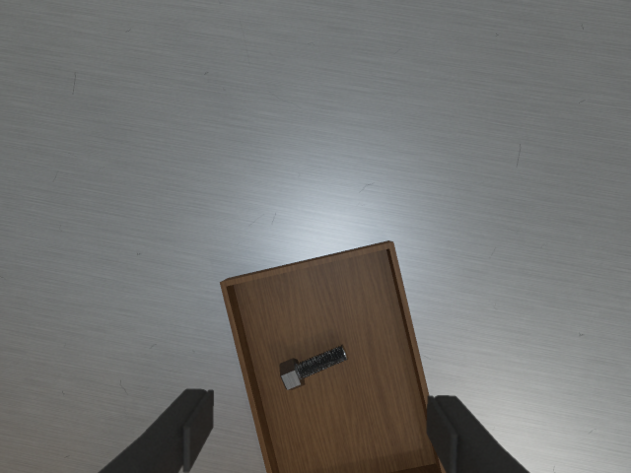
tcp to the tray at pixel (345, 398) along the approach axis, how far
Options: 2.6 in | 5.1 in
5.1 in
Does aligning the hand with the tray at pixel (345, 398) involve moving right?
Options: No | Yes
Yes
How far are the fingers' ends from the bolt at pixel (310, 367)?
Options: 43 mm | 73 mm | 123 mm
123 mm
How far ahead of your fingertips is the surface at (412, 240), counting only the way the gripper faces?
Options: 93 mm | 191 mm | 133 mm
133 mm
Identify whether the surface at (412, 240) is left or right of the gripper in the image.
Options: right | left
right
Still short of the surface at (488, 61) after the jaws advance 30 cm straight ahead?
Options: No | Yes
No
